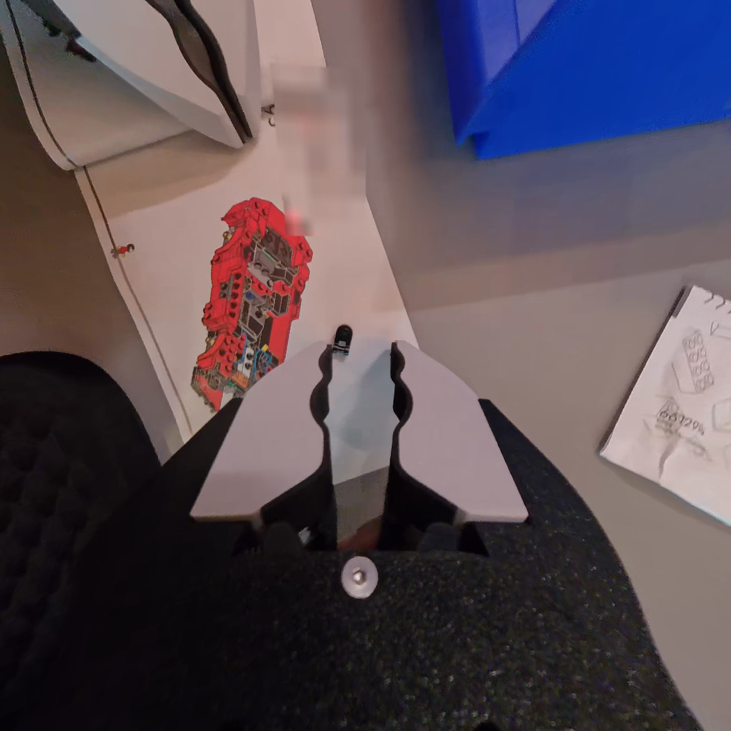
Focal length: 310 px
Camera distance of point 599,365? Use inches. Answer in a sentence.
The z-distance from the camera to point 599,365 is 6.0 inches.
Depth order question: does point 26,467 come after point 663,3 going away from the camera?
Yep
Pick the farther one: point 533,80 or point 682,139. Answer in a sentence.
Between point 533,80 and point 682,139, the object deeper in the scene is point 682,139.
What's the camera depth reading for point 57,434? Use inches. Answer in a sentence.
The distance from the camera to point 57,434 is 5.4 inches.
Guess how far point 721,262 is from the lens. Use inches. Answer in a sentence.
The range from the camera to point 721,262 is 5.9 inches.
